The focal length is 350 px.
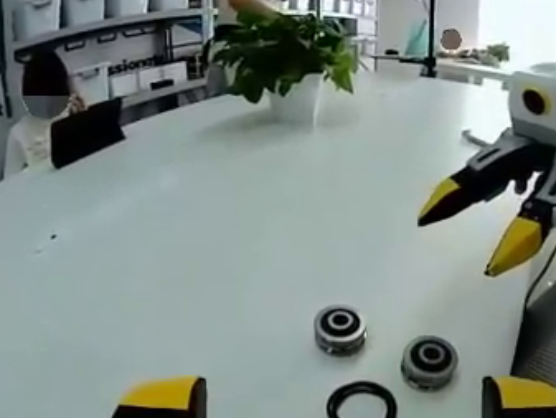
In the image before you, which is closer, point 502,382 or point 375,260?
point 502,382

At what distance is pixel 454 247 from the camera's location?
0.363 m

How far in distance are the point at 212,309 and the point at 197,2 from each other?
2750mm

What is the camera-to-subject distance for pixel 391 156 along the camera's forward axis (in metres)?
0.633

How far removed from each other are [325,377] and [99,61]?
287.8 centimetres

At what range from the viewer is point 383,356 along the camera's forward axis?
250mm

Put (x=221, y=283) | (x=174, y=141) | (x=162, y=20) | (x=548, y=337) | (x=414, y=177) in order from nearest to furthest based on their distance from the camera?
1. (x=548, y=337)
2. (x=221, y=283)
3. (x=414, y=177)
4. (x=174, y=141)
5. (x=162, y=20)

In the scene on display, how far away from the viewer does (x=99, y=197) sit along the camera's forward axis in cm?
59.5

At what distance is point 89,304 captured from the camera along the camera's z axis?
34.0 cm

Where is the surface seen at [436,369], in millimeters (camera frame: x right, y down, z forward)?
(107, 114, 210)

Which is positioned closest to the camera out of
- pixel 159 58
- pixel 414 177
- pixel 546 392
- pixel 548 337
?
pixel 546 392

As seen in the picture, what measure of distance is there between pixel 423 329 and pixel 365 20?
453.3 centimetres

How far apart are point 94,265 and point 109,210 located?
155mm

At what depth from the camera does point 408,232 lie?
401mm

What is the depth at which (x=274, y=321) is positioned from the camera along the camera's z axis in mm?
300

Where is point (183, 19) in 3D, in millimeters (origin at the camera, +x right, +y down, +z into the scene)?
(-879, -1583, 2604)

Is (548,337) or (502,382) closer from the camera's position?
(502,382)

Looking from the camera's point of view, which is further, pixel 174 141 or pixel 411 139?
pixel 174 141

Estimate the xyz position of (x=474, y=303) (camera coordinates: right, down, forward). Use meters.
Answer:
(0.181, 0.089, 0.283)

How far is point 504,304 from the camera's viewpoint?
271mm

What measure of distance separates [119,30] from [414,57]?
7.027 ft

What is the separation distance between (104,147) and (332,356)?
0.886m

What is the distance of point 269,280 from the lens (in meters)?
0.352
